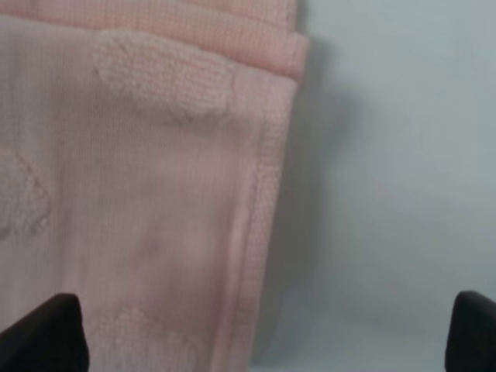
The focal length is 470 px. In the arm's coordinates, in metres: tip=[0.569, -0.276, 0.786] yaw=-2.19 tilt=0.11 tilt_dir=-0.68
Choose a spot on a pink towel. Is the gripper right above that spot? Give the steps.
Pink towel: at (142, 139)
Going straight down, the gripper lands at: (254, 257)
Offset right in the image: about -0.034 m
Offset up in the image: about 0.035 m
Image right, in the arm's axes = (cos(yaw), sin(yaw)) = (cos(-2.19), sin(-2.19)) = (-0.580, -0.814)
Image up, in the arm's axes = (-sin(yaw), cos(yaw)) = (0.814, -0.580)
Move = offset right * image right + offset up * image up = -0.034 * (-0.580, -0.814) + 0.035 * (0.814, -0.580) = (0.048, 0.007) m
Goal = tip + move = (0.569, -0.276) + (0.048, 0.007) = (0.617, -0.269) m
Distance to move = sqrt(0.048^2 + 0.007^2) = 0.049 m
Lined up (within 0.02 m)? 0.049 >= 0.02, so no
